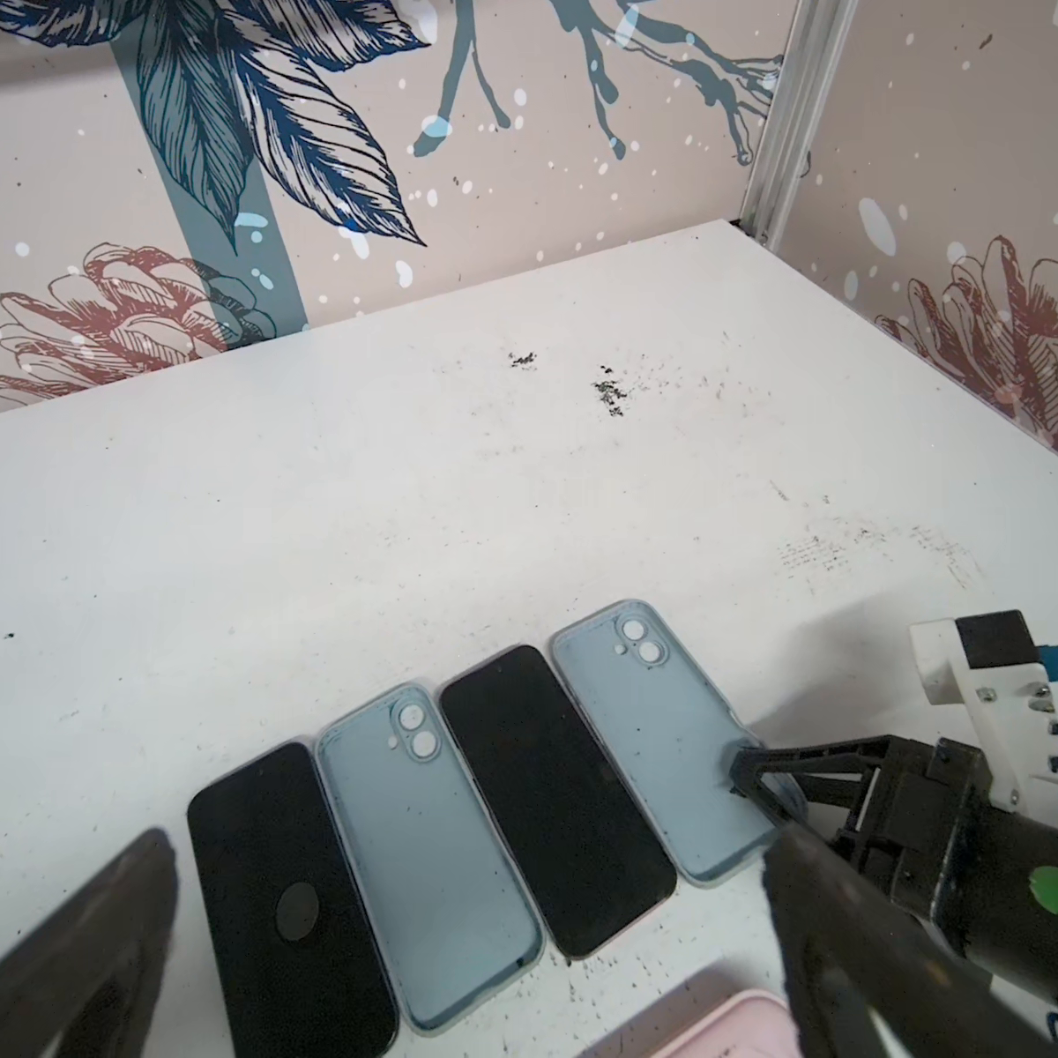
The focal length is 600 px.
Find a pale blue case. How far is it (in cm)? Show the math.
Position in the image: (454, 920)
Endpoints: (361, 886), (491, 824)
Apparent size = sqrt((491 - 361)^2 + (886 - 824)^2) = 144 px
Real size ≈ 7.5 cm
Depth = focal length * real size / apparent size = 600 * 7.5 / 144 = 31.2 cm
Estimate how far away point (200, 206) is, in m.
0.54
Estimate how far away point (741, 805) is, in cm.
32.7
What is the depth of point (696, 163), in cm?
68.6
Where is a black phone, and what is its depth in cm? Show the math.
Position in the image: (307, 997)
Endpoints: (209, 927), (358, 894)
Apparent size = sqrt((358 - 209)^2 + (927 - 894)^2) = 153 px
Real size ≈ 7.5 cm
Depth = focal length * real size / apparent size = 600 * 7.5 / 153 = 29.4 cm
